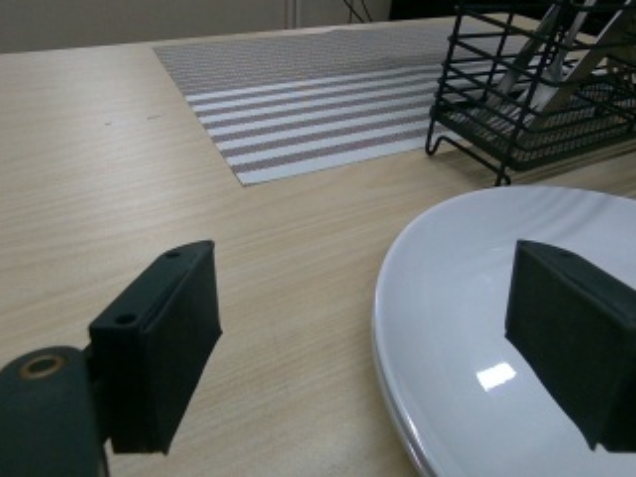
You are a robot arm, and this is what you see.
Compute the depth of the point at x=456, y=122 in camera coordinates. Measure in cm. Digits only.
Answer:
26.7
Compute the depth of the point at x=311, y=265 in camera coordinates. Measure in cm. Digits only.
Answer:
20.9
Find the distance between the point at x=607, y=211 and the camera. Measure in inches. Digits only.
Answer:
8.7
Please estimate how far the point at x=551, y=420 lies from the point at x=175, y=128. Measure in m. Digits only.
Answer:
0.288
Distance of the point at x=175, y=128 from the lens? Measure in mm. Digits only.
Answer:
316
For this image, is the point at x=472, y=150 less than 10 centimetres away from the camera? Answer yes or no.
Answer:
No
